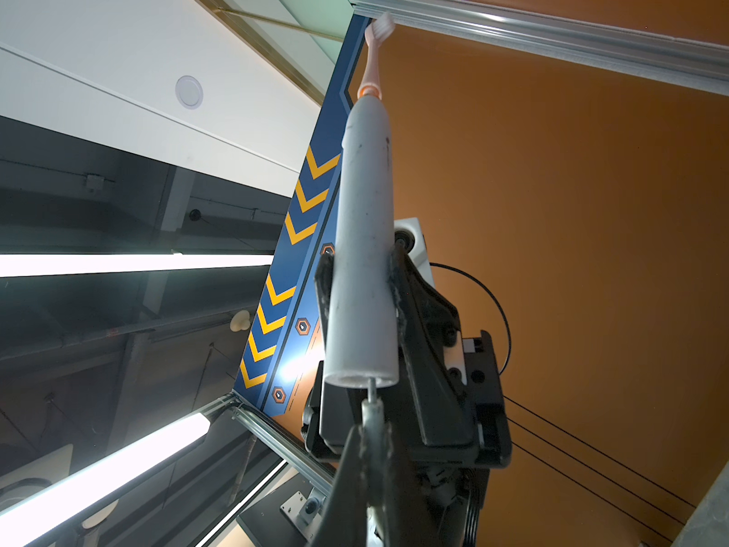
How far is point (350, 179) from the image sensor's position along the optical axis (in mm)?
129

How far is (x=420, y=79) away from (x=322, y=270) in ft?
2.253

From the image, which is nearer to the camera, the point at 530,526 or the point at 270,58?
the point at 530,526

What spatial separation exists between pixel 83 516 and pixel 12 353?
158.3cm

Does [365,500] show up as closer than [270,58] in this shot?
Yes

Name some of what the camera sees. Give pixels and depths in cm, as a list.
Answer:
- white charging plug (372, 408): 9.6 cm

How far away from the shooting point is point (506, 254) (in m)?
0.611

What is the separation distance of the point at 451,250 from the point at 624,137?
0.352m

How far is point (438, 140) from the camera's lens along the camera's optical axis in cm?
65.1

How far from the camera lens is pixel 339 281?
107 mm

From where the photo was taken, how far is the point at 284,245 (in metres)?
0.800

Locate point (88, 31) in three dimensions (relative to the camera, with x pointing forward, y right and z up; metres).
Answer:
(1.055, -0.933, 0.765)

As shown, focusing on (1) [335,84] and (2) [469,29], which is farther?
(1) [335,84]

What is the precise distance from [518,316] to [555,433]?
22.4 cm

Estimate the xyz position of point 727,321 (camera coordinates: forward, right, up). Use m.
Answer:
(0.480, 0.595, -0.073)

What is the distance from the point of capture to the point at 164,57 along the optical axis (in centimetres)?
126.8

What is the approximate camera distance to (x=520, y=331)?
0.610 m

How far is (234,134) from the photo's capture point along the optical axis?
1736 mm
